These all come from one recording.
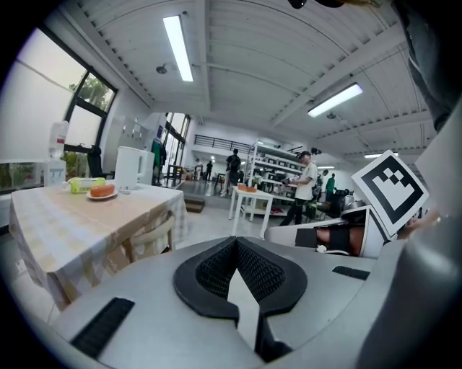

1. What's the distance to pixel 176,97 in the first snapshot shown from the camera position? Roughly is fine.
237 centimetres
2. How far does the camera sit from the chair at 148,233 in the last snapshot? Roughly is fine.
35 centimetres
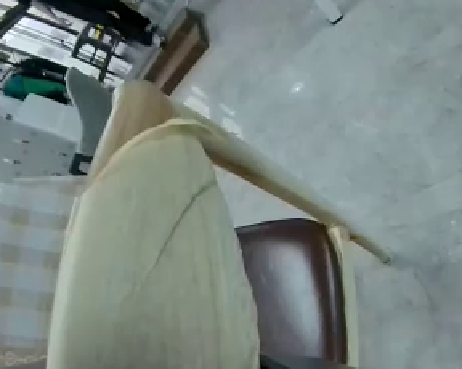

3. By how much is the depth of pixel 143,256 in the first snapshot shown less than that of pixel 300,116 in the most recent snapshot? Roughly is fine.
60 centimetres
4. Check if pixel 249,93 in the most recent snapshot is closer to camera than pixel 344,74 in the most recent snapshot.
No
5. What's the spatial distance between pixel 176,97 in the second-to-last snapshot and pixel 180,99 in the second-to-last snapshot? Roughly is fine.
14 centimetres
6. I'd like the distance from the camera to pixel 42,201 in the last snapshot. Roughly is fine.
36 centimetres
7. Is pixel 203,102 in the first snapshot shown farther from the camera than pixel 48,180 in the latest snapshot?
Yes
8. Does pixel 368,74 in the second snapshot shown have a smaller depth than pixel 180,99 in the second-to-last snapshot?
Yes
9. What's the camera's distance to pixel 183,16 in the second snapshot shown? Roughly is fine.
198 centimetres
